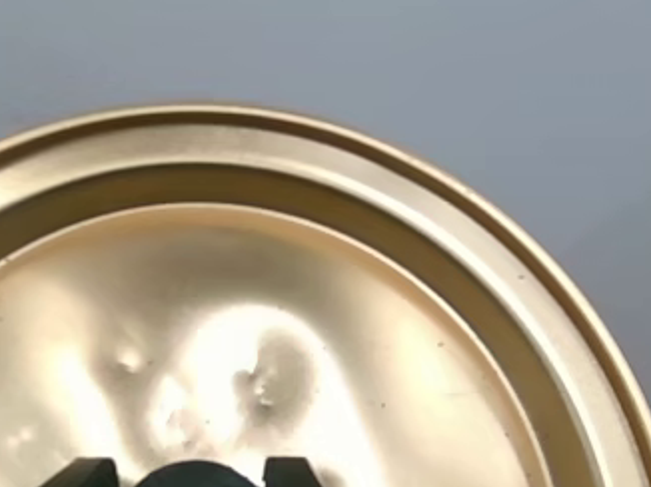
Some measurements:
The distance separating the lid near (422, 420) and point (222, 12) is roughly 226 millimeters.
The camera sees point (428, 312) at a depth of 151 millimeters.
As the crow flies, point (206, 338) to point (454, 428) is 49 millimeters.
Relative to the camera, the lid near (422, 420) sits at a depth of 144 millimeters.
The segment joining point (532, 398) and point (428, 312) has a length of 25 millimeters.
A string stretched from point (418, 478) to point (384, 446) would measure 8 millimeters.
